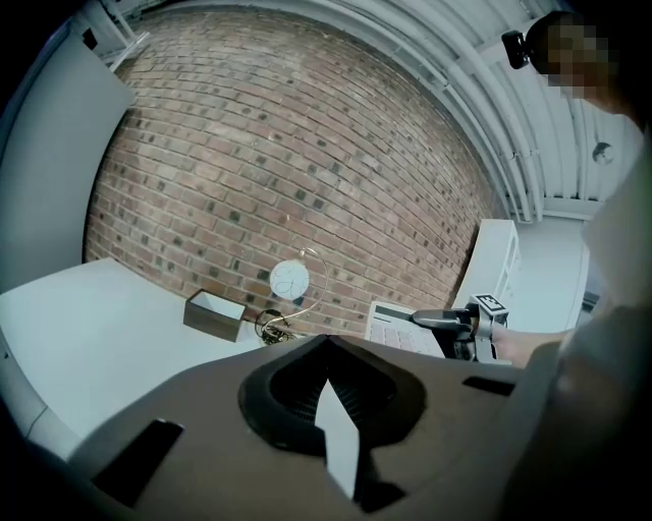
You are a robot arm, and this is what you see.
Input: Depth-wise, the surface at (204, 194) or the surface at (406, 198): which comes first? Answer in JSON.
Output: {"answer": "surface at (204, 194)"}
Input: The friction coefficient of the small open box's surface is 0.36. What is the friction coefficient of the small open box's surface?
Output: 0.36
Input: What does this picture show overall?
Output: A fisheye view of a room with a brick wall, white furniture and a white ceiling, with a person at the right holding a dark handheld device and a dark gripper in the foreground.
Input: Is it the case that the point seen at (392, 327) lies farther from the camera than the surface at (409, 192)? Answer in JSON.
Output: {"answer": false}
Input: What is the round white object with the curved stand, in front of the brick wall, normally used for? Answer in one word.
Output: Lighting
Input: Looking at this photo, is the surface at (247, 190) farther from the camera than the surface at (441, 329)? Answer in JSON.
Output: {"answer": true}
